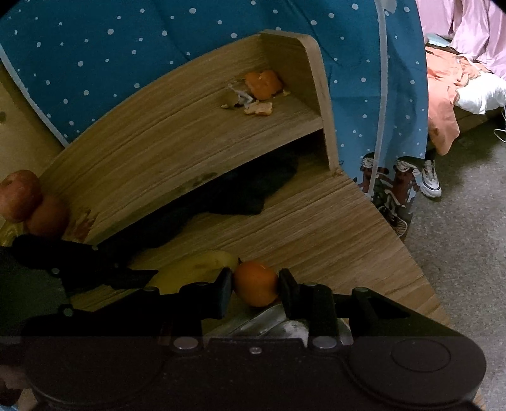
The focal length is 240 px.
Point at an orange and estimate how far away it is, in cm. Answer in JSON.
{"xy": [256, 283], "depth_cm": 13.6}
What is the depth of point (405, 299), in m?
0.143
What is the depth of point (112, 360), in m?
0.042
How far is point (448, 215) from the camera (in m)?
0.829
